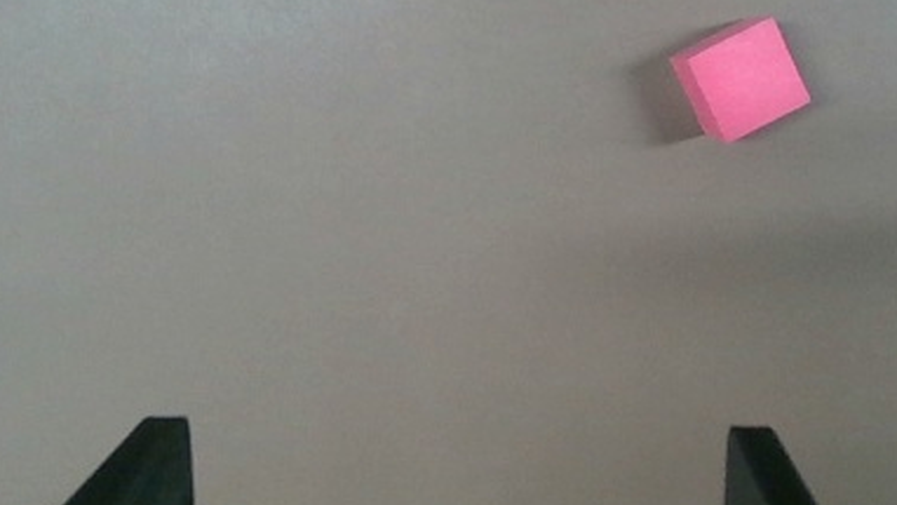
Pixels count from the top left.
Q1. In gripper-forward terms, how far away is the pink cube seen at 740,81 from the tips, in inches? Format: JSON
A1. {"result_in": 16.0}

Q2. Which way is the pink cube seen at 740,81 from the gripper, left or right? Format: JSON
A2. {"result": "right"}

